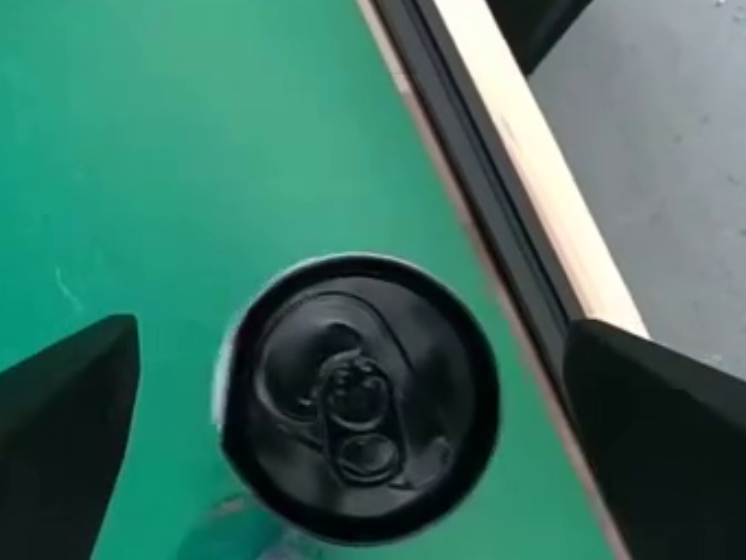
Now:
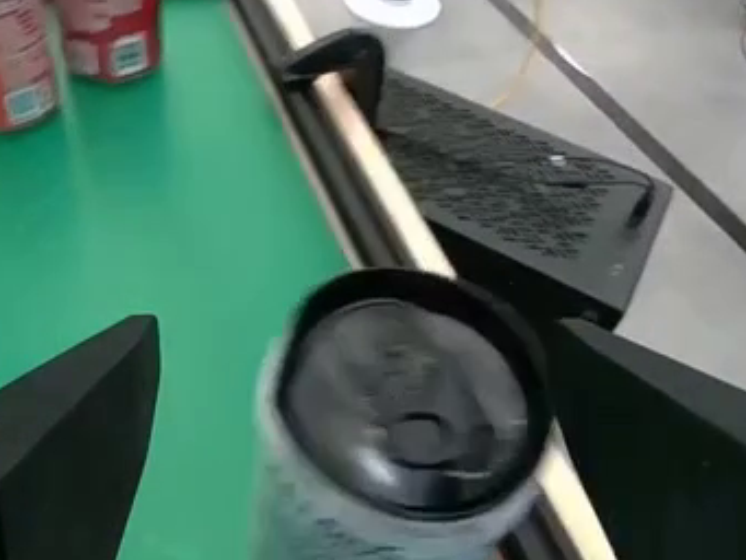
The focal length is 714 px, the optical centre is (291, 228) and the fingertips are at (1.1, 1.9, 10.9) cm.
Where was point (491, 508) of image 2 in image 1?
[425, 527]
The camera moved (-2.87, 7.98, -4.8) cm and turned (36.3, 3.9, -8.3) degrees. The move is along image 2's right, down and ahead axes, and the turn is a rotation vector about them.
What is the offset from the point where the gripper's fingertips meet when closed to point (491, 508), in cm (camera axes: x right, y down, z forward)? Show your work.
In image 1: (425, 527)
Lens distortion: small
Corrected for the turn = (425, 527) rotated by (-36.3, -3.9, 8.3) degrees = (329, 1438)
Parallax in y = 1438 − 508 = 930 px
Pixels from centre = 1438 − 228 = 1210 px
Depth = (focal length × move down − pixels from centre × move ahead) / parallax = (714 × 7.98 − 1210 × (-4.8)) / 930 = (5697.72 − (-5808)) / 930 = 11505.72 / 930 = 12.4 cm
Right of the camera = (x − centre x) × depth / focal length = (491 − 291) × 12.4 / 714 = 3.5 cm
Down from the camera = (y − centre y) × depth / focal length = (508 − 228) × 12.4 / 714 = 4.9 cm
Offset = (right, down, depth) − fingertips = (3.5, 4.9, 12.4) − (1.1, 1.9, 10.9) = (2.4, 3.0, 1.5) cm
Would closing now pinch that exact spot? no
